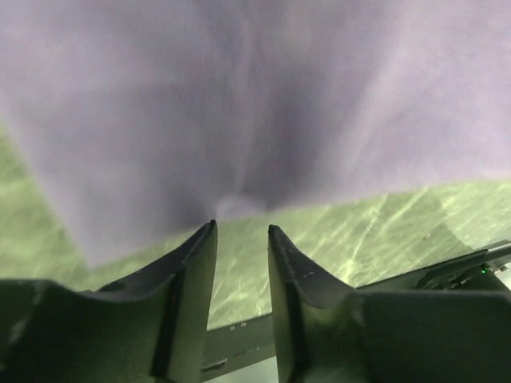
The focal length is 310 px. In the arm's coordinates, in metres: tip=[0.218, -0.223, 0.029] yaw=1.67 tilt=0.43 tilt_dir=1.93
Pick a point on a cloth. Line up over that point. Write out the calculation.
Cloth: pixel (160, 117)
Where the gripper would land: (228, 204)
Error right in the image ≈ -0.024 m
Error up in the image ≈ 0.057 m
Image right, in the arm's axes = (cos(yaw), sin(yaw)) = (cos(1.67), sin(1.67)) = (-0.099, 0.995)
Image up, in the arm's axes = (-sin(yaw), cos(yaw)) = (-0.995, -0.099)
Move = error right × image right + error up × image up = -0.024 × (-0.099, 0.995) + 0.057 × (-0.995, -0.099) = (-0.054, -0.030) m
Target = tip + move = (0.218, -0.223) + (-0.054, -0.030) = (0.164, -0.253) m
Length of the move = √((-0.054)² + (-0.030)²) = 0.062 m
Already lined up (within 0.02 m)? 0.062 ≥ 0.02, so no
